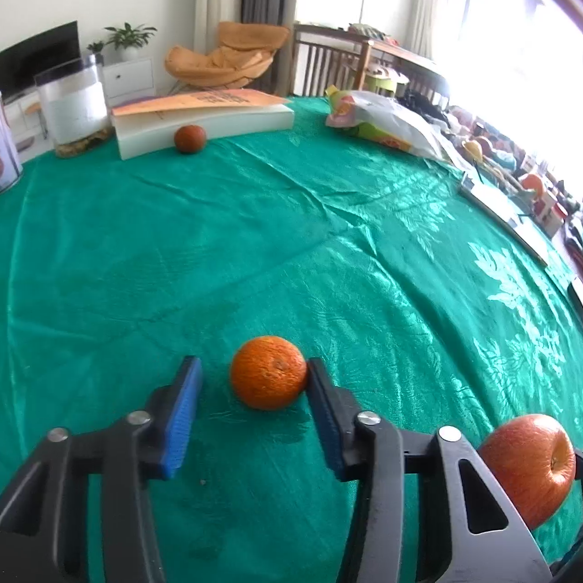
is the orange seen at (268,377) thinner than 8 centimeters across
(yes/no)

Yes.

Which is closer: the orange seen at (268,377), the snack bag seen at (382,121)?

It's the orange.

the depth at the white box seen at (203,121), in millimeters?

250 millimeters from the camera.

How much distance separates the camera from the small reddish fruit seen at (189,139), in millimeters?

The camera is 234 millimeters from the small reddish fruit seen at (189,139).

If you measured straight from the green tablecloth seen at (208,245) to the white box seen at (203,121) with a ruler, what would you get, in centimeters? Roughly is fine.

That's roughly 17 centimeters.

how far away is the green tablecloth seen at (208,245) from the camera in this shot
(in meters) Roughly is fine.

Roughly 0.17 meters.

